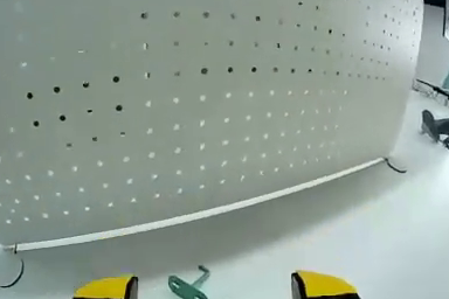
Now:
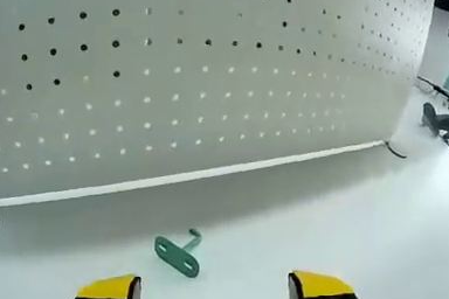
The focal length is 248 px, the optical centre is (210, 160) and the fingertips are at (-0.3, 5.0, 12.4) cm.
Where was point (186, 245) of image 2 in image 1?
[196, 281]
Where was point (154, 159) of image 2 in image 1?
[162, 204]
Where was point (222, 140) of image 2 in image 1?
[224, 183]
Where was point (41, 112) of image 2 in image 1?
[56, 170]
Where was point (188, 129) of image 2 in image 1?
[192, 176]
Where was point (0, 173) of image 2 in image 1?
[22, 222]
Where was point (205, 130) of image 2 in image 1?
[207, 175]
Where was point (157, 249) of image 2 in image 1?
[171, 286]
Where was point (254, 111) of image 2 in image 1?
[251, 153]
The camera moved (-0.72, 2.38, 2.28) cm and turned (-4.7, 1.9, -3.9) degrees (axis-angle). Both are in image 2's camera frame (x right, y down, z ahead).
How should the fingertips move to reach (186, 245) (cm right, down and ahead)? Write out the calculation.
Same point in image 1: (196, 281)
Lens distortion: too large to triangulate
Depth by eye ≈ 20.6 cm
Right of the camera ≈ -2.0 cm
Down from the camera ≈ 7.4 cm
From the fingertips = (right, down, depth) - fingertips = (-2.0, 7.4, 20.6) - (-0.3, 5.0, 12.4) = (-1.7, 2.4, 8.2) cm
Would the fingertips close on that exact spot? no
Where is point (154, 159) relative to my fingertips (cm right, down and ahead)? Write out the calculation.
Same point in image 1: (162, 204)
Lens distortion: small
Without the rotation = (162, 204) rotated by (4.7, -1.9, 3.9) degrees = (152, 180)
Disparity in y = 180 - 159 = 21 px
Pixels from centre = 180 - 160 = 20 px
Depth = (focal length * move down - pixels from centre * move ahead) / disparity = (248 * 2.38 - 20 * 2.28) / 21 = (590.24 - 45.6) / 21 = 544.64 / 21 = 25.9 cm
Right of the camera = (x - centre x) * depth / focal length = (154 - 210) * 25.9 / 248 = -5.8 cm
Down from the camera = (y - centre y) * depth / focal length = (159 - 160) * 25.9 / 248 = -0.1 cm
From the fingertips = (right, down, depth) - fingertips = (-5.8, -0.1, 25.9) - (-0.3, 5.0, 12.4) = (-5.5, -5.1, 13.5) cm
Would the fingertips close on that exact spot? no
